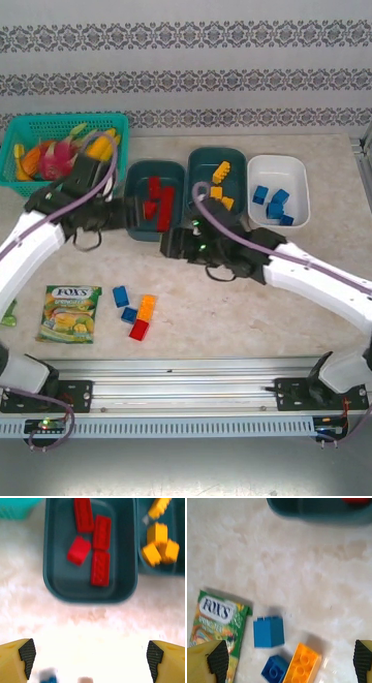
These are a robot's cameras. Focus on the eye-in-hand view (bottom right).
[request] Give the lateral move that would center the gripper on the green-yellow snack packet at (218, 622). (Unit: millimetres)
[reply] 121 millimetres to the left.
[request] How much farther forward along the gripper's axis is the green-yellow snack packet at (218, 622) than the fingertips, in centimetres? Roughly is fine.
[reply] ~21 centimetres.
